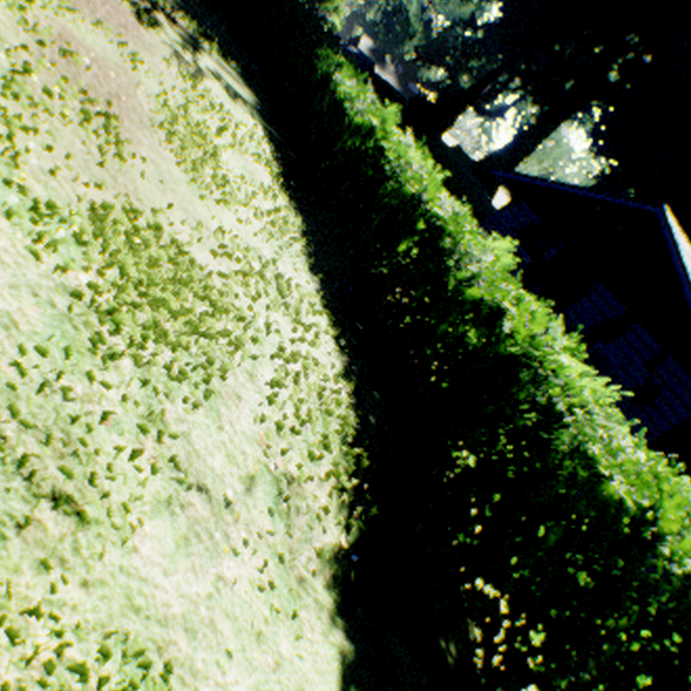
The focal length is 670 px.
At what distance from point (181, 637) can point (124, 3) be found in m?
13.3

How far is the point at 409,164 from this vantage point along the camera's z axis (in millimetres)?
13983

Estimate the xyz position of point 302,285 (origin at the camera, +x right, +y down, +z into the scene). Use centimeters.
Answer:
(-70, -89, 1015)

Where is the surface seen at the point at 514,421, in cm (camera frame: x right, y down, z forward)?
(201, 96, 849)

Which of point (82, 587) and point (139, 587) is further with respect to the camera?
point (139, 587)

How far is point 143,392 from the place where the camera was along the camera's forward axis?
5288 mm

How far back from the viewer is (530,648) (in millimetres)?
6941

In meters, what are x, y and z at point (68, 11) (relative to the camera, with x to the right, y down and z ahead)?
(-4.39, -5.23, 10.28)

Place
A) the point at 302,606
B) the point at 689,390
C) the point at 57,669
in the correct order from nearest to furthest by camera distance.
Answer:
the point at 57,669, the point at 302,606, the point at 689,390

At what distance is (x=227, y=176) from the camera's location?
35.1 feet

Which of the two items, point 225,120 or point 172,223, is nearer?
point 172,223

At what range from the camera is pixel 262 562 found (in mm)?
5796

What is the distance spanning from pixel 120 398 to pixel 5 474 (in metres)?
1.15

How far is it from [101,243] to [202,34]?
1412cm

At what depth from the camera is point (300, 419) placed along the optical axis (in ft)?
23.4

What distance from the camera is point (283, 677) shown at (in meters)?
5.37

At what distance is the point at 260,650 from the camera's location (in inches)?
209

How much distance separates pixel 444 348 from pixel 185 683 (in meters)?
6.90

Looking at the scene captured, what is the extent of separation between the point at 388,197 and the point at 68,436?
31.8 feet

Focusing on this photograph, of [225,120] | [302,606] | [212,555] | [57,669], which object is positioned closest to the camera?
[57,669]

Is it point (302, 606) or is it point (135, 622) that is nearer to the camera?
point (135, 622)

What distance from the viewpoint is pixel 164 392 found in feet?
17.4

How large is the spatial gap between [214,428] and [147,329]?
41.4 inches
